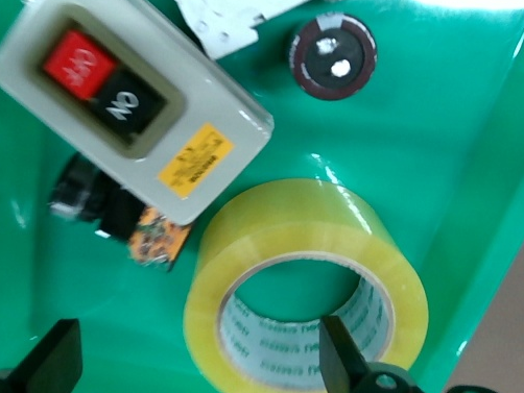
How do I get my jaws over to the small black knob at [333, 54]? Need all three directions. Answer in cm.
4.7 to the right / 10.5 up / 1.4 back
What left/right and up/down correction puts the grey switch box at [131, 116] dead ahead of the jaws? Answer in cm.
2.5 to the left / 8.4 up
The distance from the gripper fingertips to the tape at [309, 283] is what? Answer in cm.
8.5
